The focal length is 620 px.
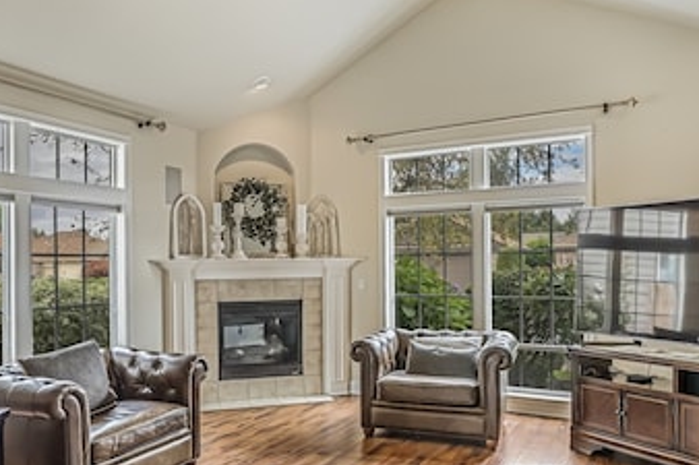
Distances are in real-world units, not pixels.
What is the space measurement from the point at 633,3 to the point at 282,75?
9.69ft

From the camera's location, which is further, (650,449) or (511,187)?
(511,187)

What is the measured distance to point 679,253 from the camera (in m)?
4.21

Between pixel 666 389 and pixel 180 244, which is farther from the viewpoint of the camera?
pixel 180 244

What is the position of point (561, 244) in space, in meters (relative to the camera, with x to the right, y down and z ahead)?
(1.81, 0.12, 5.41)

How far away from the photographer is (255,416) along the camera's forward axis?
17.9 feet

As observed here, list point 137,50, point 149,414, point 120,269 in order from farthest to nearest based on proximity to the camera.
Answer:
1. point 120,269
2. point 137,50
3. point 149,414

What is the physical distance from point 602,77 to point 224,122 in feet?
11.7

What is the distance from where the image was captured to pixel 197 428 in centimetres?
399

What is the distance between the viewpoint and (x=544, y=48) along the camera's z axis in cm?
543

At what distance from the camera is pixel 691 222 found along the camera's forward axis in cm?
414

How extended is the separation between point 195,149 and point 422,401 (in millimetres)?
3488

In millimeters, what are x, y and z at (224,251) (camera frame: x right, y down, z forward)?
(-1281, 196, 6223)

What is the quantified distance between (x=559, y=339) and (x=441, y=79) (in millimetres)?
2607

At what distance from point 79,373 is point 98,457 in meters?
0.61

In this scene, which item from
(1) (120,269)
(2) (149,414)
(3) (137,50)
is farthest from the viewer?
(1) (120,269)

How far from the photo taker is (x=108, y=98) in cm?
515

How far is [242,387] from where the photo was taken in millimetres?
5915

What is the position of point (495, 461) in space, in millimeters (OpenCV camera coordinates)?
(981, 1563, 4196)

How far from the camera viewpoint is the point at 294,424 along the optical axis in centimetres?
515

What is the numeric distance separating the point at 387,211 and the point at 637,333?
255 centimetres

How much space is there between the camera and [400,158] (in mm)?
6212

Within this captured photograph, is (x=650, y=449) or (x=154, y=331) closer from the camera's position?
(x=650, y=449)
